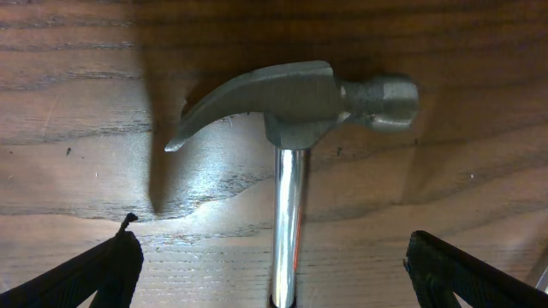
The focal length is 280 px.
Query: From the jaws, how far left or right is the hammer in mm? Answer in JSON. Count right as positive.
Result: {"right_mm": 9}
